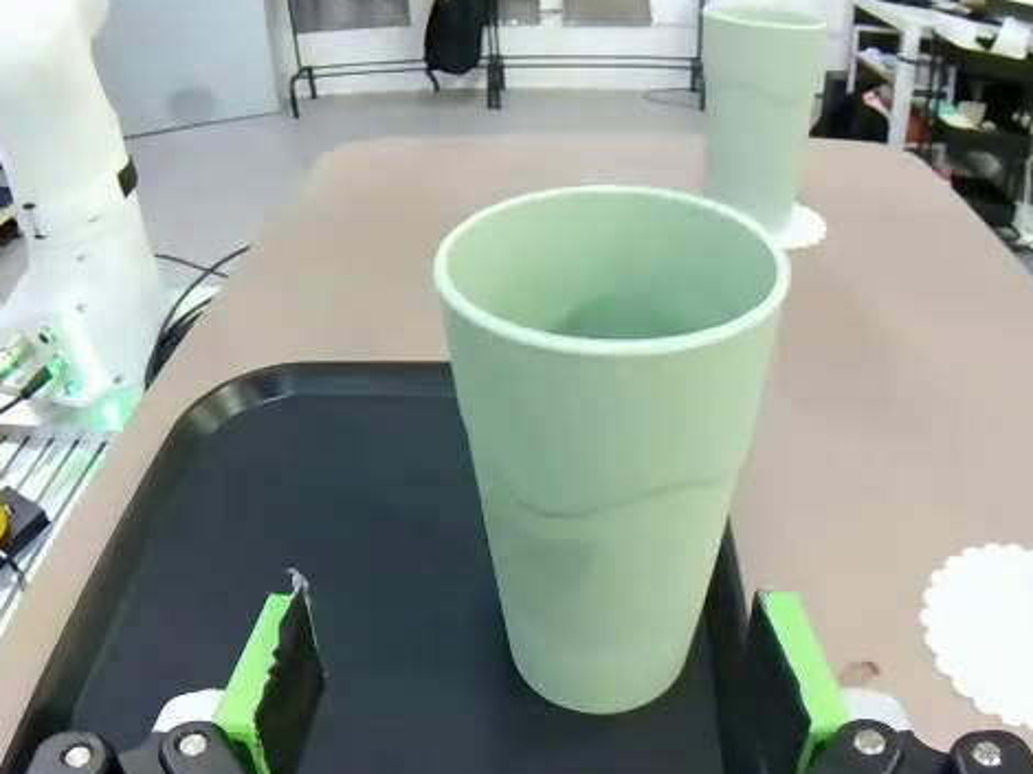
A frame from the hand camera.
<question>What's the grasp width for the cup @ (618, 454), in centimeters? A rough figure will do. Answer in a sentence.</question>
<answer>The estimated width of the cup @ (618, 454) is 7 centimeters.</answer>
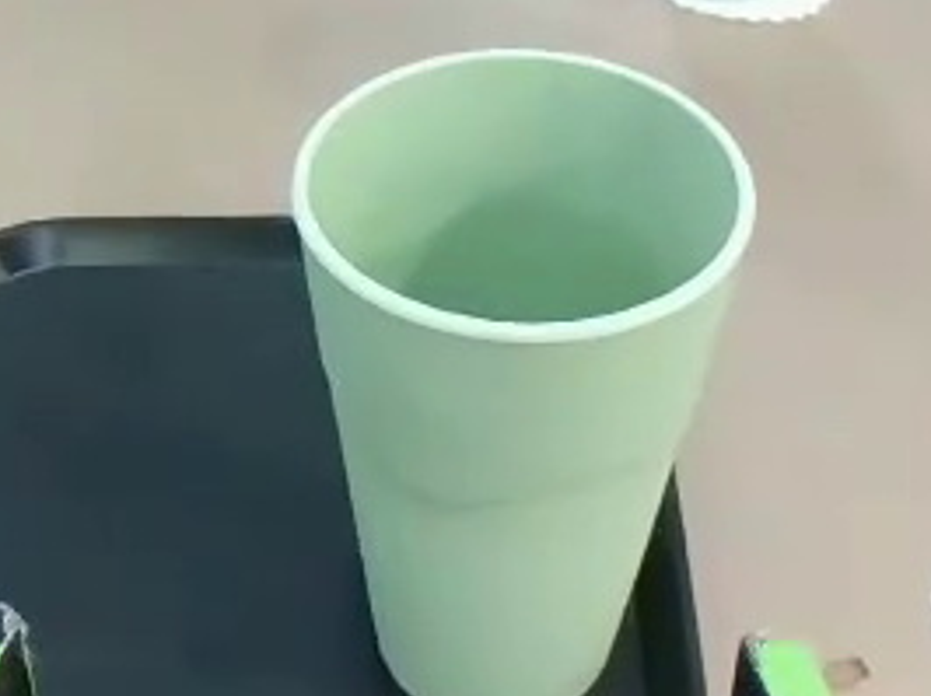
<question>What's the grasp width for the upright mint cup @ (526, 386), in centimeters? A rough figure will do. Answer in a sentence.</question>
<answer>The estimated width of the upright mint cup @ (526, 386) is 7 centimeters.</answer>
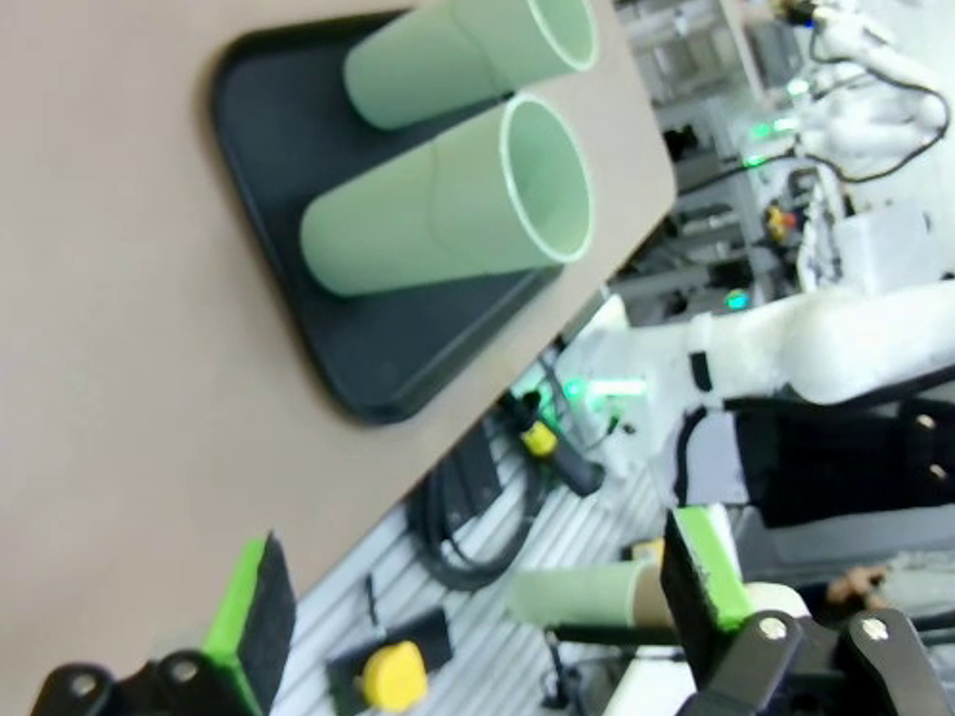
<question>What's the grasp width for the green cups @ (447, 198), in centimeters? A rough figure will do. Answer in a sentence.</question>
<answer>The estimated width of the green cups @ (447, 198) is 7 centimeters.</answer>
